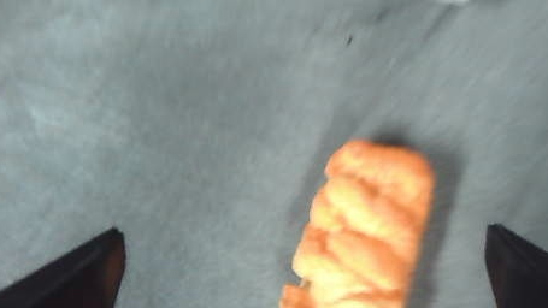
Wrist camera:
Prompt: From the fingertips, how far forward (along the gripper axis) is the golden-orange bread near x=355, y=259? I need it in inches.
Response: ~4.2 in

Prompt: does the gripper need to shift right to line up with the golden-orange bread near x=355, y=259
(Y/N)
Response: Y

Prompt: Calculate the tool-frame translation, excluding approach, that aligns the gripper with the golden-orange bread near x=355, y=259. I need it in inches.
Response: right 0.9 in, down 3.2 in

